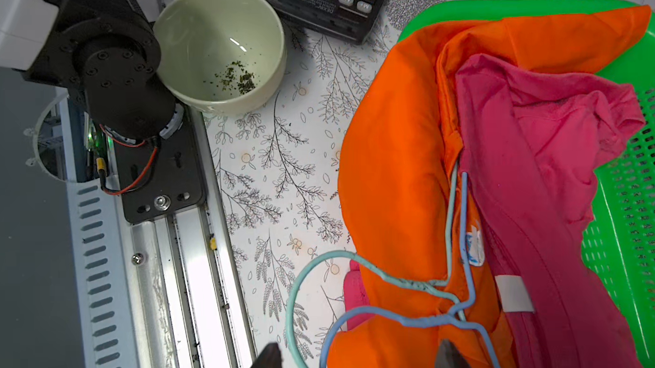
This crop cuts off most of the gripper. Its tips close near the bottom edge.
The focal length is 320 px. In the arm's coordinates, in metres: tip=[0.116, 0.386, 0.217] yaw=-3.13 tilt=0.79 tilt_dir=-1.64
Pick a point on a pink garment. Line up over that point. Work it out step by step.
Pink garment: at (544, 126)
Going straight down, the gripper lands at: (339, 317)
Offset right in the picture ≈ 0.188 m
Offset up in the picture ≈ 0.159 m
Picture right, in the arm's axes = (cos(yaw), sin(yaw)) = (cos(-3.13), sin(-3.13)) = (-1.000, -0.012)
Picture up, in the arm's axes = (-sin(yaw), cos(yaw)) = (0.012, -1.000)
Move = offset right * picture right + offset up * picture up = 0.188 * (-1.000, -0.012) + 0.159 * (0.012, -1.000) = (-0.186, -0.161) m
New position = tip + move = (0.116, 0.386) + (-0.186, -0.161) = (-0.070, 0.225) m
Length of the move = sqrt((-0.186)^2 + (-0.161)^2) = 0.246 m
Lined up to begin with (within 0.02 m)? 0.246 >= 0.02, so no
